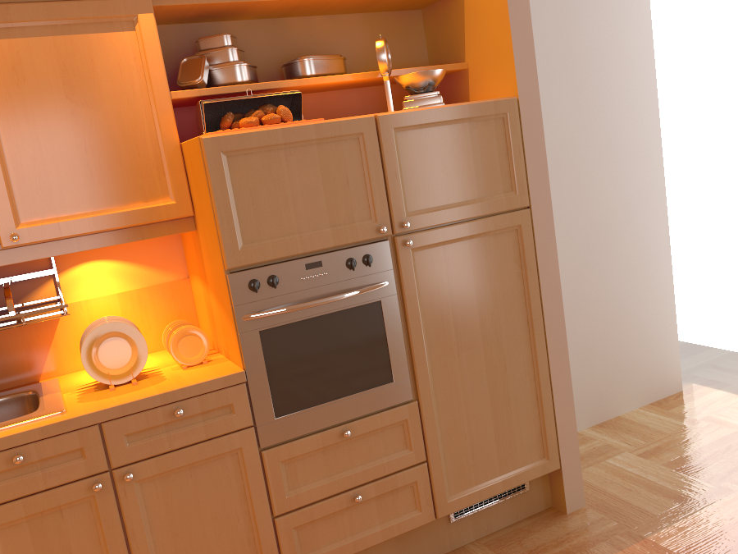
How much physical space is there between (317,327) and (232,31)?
1.23 meters

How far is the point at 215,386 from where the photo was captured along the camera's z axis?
229 cm

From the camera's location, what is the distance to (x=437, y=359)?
8.71ft

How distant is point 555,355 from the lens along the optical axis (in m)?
2.88

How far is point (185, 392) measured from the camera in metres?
2.26

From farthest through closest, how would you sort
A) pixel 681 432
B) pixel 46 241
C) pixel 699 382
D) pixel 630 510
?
pixel 699 382 → pixel 681 432 → pixel 630 510 → pixel 46 241

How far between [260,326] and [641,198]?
7.84 ft

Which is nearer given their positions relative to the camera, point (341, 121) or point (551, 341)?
point (341, 121)

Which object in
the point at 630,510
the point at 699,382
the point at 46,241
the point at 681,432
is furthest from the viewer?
the point at 699,382

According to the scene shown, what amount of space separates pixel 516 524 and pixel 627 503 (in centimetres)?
48

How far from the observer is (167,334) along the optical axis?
8.43ft

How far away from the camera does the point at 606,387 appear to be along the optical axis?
3817 millimetres

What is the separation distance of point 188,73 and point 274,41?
485 millimetres

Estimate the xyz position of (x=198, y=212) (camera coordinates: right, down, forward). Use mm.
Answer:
(-566, -213, 2440)

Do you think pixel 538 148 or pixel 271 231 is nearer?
pixel 271 231

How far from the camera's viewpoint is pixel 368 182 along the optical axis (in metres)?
2.47

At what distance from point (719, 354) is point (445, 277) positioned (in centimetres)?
279

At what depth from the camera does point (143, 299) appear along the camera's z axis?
2758 mm

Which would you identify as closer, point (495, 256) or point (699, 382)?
point (495, 256)

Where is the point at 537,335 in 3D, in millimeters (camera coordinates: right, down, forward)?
(660, 228, 2831)

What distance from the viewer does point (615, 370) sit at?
3837 millimetres

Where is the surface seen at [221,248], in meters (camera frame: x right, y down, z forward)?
(-0.46, -0.09, 2.27)

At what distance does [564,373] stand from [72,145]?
1987 mm
